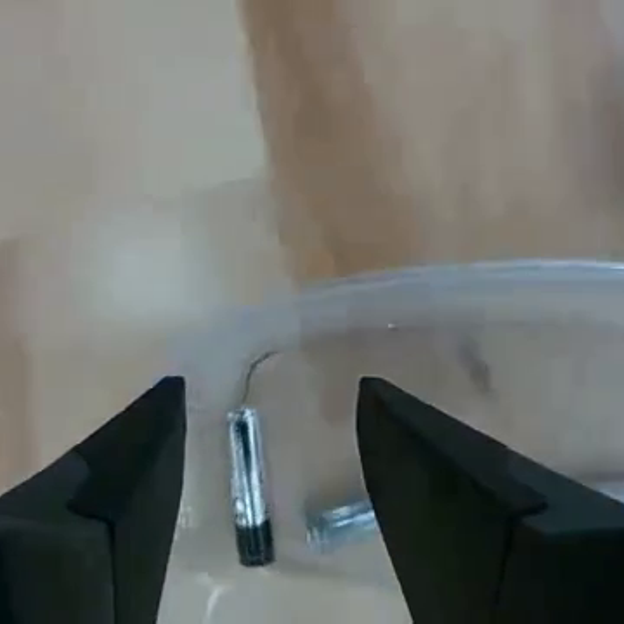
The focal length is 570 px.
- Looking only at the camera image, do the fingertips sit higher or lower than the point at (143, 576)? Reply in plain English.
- The fingertips are higher in the camera image.
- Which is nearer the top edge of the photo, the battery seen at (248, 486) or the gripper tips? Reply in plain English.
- The gripper tips are nearer the top of the photo than the battery seen at (248, 486).
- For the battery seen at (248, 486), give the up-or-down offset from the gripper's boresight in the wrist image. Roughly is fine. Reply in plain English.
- A correction of 5 cm down.
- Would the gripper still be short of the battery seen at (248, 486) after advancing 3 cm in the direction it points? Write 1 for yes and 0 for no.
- 1
